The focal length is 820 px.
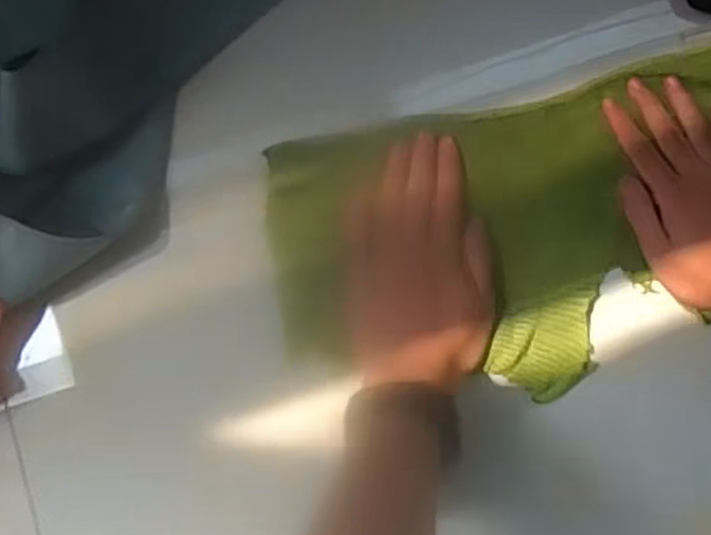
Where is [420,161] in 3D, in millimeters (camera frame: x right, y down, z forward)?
(45, -73, 557)

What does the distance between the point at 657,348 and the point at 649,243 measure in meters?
0.076

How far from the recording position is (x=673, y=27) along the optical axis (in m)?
0.551

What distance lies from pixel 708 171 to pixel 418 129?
204 millimetres

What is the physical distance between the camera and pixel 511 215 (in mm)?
561

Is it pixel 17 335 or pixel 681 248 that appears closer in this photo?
pixel 681 248

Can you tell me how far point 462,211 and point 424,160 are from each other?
44mm

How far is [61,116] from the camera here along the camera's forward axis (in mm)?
569

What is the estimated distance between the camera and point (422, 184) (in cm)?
55.6

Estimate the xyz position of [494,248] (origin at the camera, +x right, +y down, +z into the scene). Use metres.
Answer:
(0.096, -0.013, 0.560)

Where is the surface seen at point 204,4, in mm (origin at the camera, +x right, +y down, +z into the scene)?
(-105, -185, 580)

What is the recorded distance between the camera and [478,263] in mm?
552

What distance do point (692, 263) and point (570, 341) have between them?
0.098 metres

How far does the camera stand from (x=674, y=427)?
0.556 m

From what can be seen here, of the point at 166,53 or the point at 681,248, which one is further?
the point at 166,53

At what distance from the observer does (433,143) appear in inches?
21.94

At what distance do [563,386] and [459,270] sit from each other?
107 mm

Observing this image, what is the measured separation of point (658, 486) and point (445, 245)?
220mm

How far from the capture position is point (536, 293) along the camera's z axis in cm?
56.3

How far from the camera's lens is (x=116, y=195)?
22.67 inches
